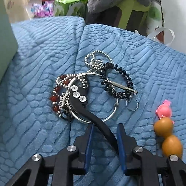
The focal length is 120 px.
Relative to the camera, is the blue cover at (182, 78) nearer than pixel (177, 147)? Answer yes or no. No
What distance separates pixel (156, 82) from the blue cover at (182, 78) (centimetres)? 9.3cm
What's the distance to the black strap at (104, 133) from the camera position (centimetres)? 11.3cm
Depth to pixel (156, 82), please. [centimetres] 17.3cm
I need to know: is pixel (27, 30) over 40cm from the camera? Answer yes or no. No
